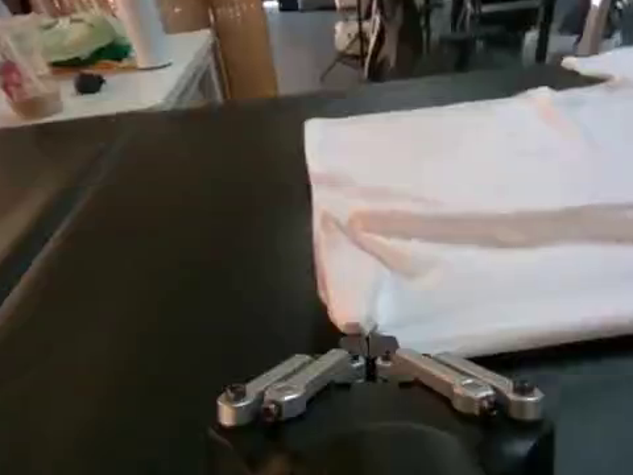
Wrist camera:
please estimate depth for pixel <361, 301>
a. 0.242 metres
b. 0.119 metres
a
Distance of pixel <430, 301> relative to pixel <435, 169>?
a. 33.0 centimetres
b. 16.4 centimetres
b
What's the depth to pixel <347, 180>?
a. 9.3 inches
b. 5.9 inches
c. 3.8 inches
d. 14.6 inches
d
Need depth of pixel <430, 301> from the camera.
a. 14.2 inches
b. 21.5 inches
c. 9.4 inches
c
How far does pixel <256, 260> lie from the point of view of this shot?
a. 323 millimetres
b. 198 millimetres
a
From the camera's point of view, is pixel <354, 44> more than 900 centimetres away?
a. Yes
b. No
b
